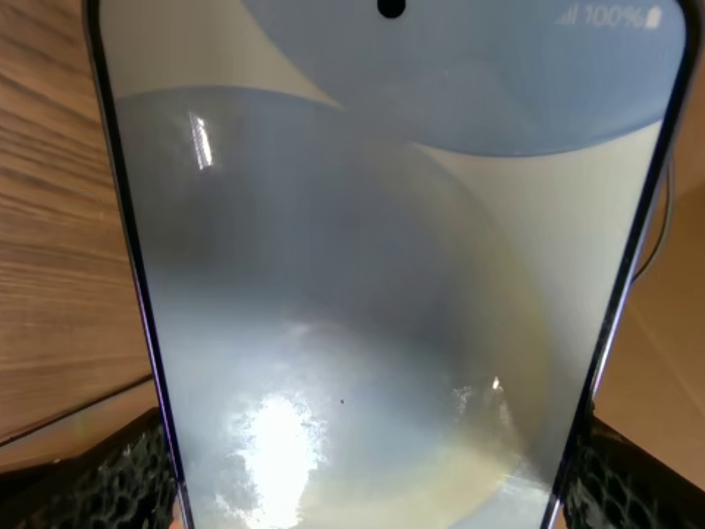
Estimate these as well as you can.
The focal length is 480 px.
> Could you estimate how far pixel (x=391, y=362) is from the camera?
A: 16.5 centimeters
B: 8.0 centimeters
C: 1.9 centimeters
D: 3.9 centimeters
B
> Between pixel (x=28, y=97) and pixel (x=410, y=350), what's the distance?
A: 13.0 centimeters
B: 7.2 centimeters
A
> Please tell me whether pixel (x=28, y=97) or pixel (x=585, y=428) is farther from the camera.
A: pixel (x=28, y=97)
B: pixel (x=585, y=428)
A
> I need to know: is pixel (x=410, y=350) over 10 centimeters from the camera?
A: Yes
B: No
B
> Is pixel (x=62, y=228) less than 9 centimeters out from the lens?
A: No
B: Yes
A
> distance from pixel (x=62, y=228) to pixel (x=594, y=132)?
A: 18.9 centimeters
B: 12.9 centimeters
A
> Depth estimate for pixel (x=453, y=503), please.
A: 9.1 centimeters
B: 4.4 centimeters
A
